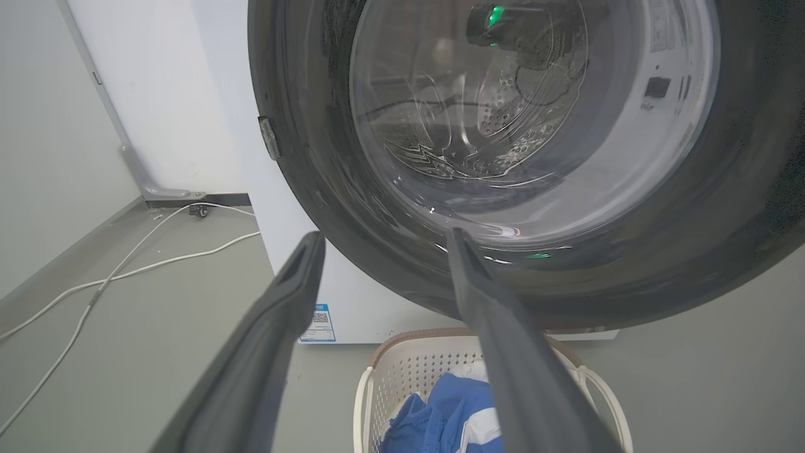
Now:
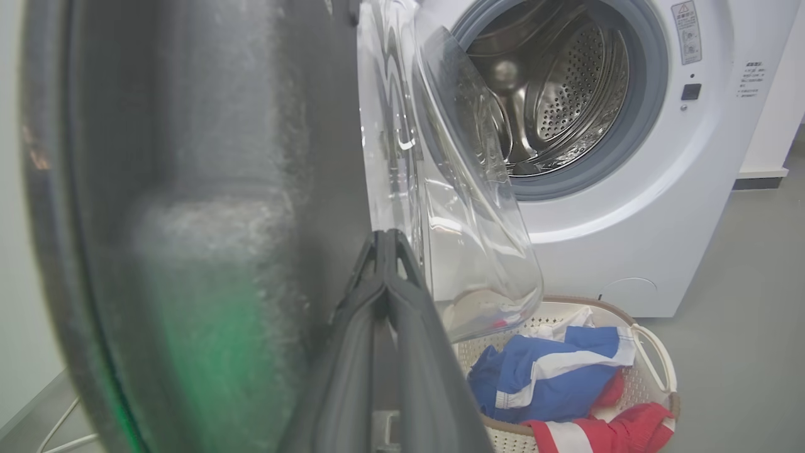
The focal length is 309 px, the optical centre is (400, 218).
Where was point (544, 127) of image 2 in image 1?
[485, 121]
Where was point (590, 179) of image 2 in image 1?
[537, 191]
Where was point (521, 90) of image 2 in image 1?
[461, 77]
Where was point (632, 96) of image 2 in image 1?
[595, 90]
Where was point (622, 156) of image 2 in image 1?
[576, 164]
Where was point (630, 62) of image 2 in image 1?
[596, 44]
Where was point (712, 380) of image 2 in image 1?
[653, 412]
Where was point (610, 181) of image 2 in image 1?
[560, 194]
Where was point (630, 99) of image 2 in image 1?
[591, 94]
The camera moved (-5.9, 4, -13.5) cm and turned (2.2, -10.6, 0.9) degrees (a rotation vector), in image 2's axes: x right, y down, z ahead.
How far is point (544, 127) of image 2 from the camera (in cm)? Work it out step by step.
Match in image 1: (485, 121)
Lens distortion: small
With the camera's turn undone = (485, 121) rotated by (-2.2, 10.6, -0.9) degrees = (548, 126)
Disparity in x = 548 - 544 = 4 px, too small to triangulate
Estimated depth ≈ 84.5 cm
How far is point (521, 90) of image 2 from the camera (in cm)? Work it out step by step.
Match in image 1: (461, 77)
Lens distortion: small
With the camera's turn undone = (461, 77) rotated by (-2.2, 10.6, -0.9) degrees = (519, 82)
Disparity in y = 82 - 90 = -8 px, too small to triangulate
Estimated depth ≈ 80.5 cm
